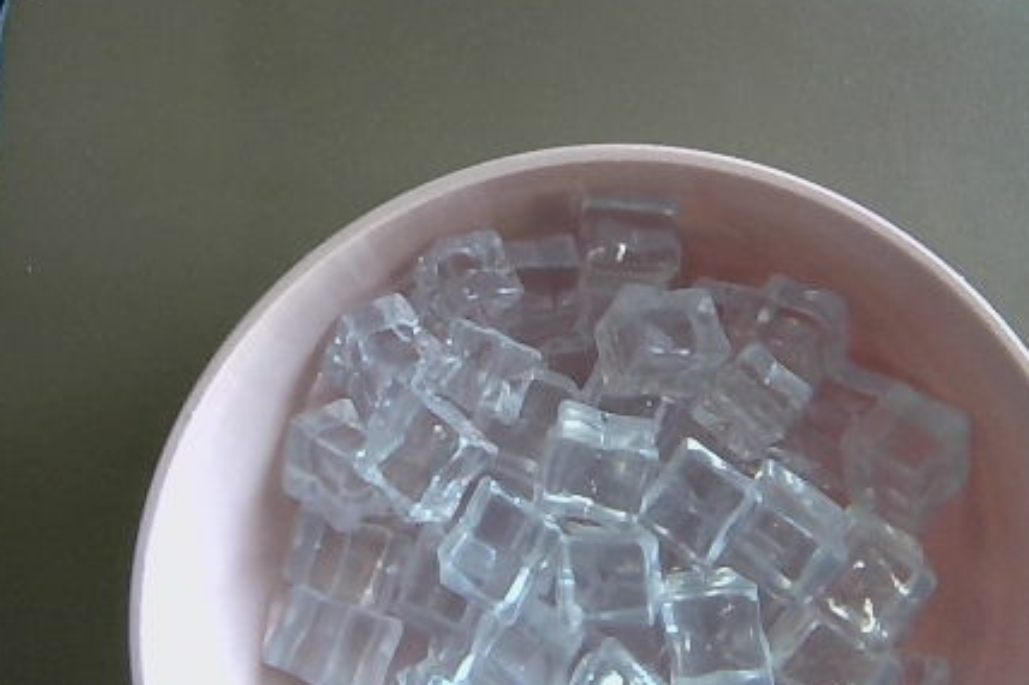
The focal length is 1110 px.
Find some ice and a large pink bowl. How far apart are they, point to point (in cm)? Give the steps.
Ice: at (712, 626), depth ≈ 26.3 cm
Large pink bowl: at (1022, 614), depth ≈ 24.9 cm
Gap across the image ≈ 6.7 cm
Depth gap = 26.3 - 24.9 = 1.4 cm
Straight-line distance = sqrt(gap across the image^2 + depth gap^2) = sqrt(6.7^2 + 1.4^2) = 6.8 cm
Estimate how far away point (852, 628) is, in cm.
26.2
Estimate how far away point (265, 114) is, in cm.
32.9
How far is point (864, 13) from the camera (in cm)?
32.0
